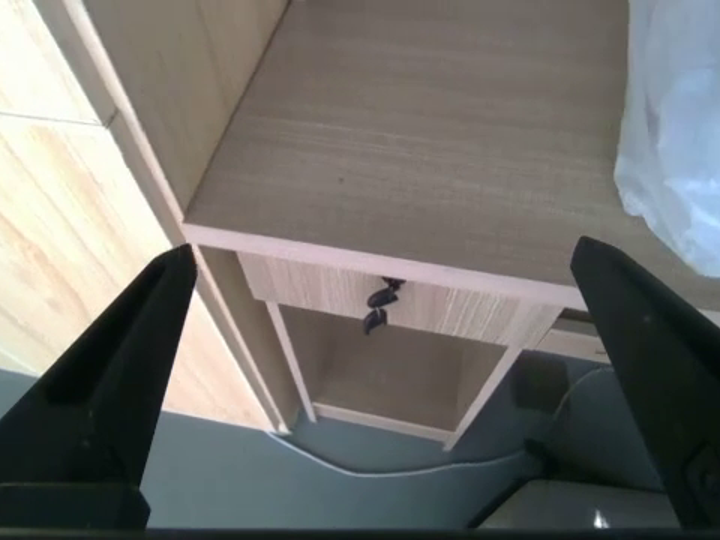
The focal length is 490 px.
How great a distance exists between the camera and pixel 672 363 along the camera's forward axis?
3.67 inches

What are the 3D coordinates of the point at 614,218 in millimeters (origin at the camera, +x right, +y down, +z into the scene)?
(209, -42, 410)

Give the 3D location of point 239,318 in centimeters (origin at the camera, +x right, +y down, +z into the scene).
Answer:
(-14.4, 5.9, 57.6)

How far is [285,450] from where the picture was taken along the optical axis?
1.01 m

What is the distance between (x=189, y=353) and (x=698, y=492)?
0.62 meters

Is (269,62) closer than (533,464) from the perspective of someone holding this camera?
Yes

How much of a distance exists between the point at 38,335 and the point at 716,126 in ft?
2.66

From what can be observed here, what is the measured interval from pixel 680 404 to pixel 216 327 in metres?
0.51

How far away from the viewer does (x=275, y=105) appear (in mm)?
476

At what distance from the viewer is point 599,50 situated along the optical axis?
0.53 m

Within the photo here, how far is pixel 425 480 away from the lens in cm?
98.0

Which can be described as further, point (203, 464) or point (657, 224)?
point (203, 464)

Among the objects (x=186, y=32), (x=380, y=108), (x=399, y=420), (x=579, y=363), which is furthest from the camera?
(x=579, y=363)

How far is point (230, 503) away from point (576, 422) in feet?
2.41

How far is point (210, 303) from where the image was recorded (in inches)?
20.08

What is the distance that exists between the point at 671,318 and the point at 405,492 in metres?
0.98

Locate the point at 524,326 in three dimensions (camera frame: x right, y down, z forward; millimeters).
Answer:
(155, 54, 468)

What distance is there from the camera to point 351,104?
0.48m

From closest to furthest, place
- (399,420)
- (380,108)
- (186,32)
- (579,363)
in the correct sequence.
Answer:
1. (186,32)
2. (380,108)
3. (399,420)
4. (579,363)

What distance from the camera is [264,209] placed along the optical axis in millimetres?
411

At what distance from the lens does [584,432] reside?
1.03m

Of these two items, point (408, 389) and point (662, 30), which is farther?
point (408, 389)

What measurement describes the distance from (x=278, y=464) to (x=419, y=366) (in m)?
0.36
